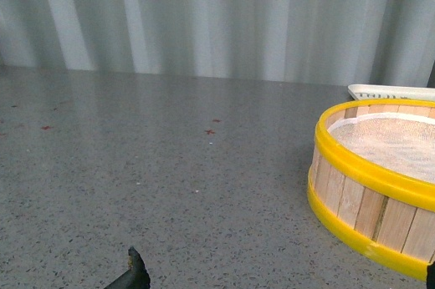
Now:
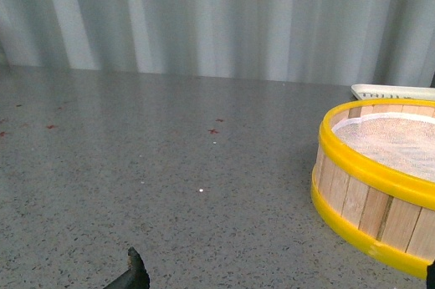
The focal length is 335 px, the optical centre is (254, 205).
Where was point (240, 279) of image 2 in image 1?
[236, 280]
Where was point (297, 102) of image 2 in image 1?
[294, 102]
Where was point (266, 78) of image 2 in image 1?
[263, 78]
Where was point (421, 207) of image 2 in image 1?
[416, 207]
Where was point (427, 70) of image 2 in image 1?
[424, 70]
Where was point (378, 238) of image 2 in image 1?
[374, 238]
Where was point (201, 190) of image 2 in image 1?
[197, 191]
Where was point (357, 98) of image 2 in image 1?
[354, 99]
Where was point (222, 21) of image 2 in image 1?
[219, 21]
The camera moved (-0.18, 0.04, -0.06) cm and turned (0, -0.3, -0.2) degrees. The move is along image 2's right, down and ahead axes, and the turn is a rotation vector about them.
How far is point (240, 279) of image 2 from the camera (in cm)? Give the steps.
In image 1: (236, 280)
Lens distortion: small
With the camera's turn undone = (236, 280) rotated by (0, 0.3, 0.2) degrees = (237, 280)
Shift in x = 237 - 240 = -3 px, too small to triangulate
Depth by eye ≈ 21.7 cm
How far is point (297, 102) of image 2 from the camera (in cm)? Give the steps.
In image 1: (294, 102)
Lens distortion: small
With the camera's turn undone = (294, 102) rotated by (0, 0.3, 0.2) degrees = (296, 102)
Shift in x = 296 - 297 = -1 px, too small to triangulate
Depth by eye ≈ 59.7 cm
